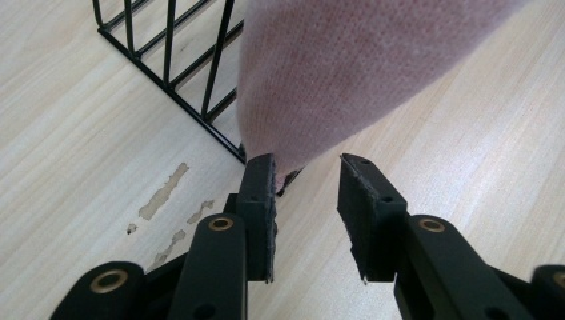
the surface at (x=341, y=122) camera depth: 8 cm
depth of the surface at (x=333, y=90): 7 cm
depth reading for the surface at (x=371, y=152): 18 cm
